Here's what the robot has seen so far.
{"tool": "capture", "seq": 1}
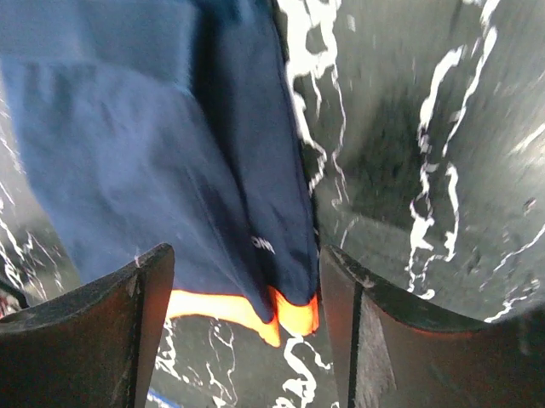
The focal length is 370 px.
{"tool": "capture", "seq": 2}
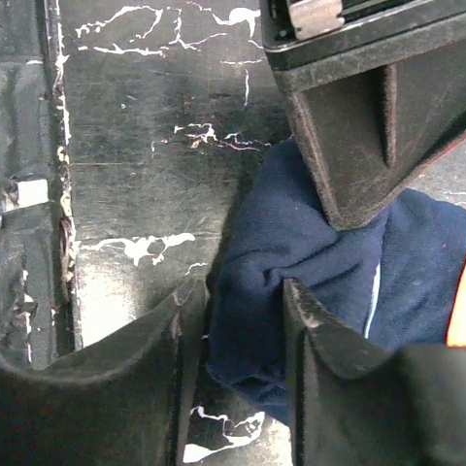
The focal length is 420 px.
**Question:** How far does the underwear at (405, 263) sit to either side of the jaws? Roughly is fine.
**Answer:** right: 0.06 m

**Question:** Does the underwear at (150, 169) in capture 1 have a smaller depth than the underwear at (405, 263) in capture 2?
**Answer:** no

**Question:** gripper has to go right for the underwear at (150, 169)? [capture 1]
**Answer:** no

